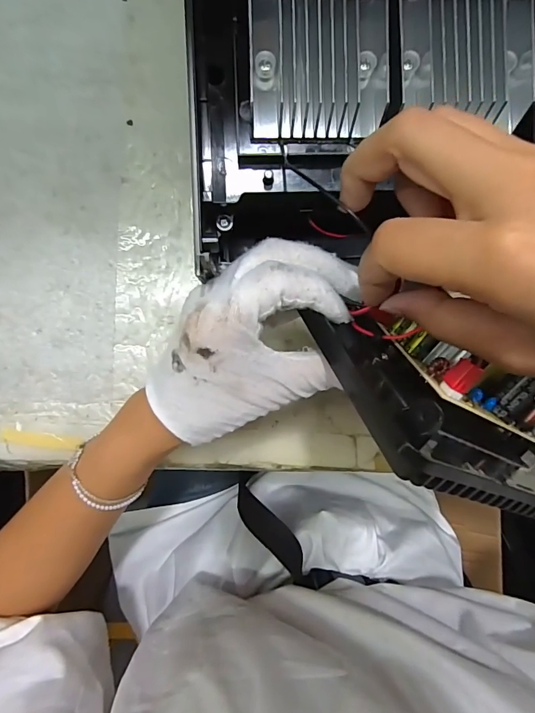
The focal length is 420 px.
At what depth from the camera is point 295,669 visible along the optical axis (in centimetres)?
24.6

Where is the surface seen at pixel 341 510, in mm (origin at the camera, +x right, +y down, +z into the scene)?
(72, 148, 413)

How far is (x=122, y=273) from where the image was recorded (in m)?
0.31

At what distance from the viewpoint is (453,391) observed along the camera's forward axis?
0.18 meters

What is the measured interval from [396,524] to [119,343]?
34.3 cm

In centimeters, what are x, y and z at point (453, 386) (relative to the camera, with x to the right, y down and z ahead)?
(8.1, 1.3, 18.4)

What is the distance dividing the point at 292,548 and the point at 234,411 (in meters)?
0.22

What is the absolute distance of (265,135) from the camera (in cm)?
20.8

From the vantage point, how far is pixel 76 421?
311 millimetres

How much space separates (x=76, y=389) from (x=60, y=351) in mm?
30

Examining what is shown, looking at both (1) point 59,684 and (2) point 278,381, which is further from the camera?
(1) point 59,684

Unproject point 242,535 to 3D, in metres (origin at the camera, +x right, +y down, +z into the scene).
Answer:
(-0.024, 0.173, 0.416)

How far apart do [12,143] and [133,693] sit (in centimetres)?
36.9

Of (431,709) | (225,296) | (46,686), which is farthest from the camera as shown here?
(46,686)

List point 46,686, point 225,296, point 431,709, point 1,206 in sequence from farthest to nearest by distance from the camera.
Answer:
point 1,206
point 46,686
point 431,709
point 225,296

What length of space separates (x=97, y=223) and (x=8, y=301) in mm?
87

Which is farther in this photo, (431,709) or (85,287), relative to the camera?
(85,287)

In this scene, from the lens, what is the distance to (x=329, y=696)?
23.3 cm

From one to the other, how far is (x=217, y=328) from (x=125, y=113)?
21.8 cm

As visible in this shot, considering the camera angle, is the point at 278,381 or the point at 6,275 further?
the point at 6,275

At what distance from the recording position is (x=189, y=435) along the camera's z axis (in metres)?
0.23

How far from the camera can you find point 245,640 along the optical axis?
10.48 inches

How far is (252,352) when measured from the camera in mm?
197
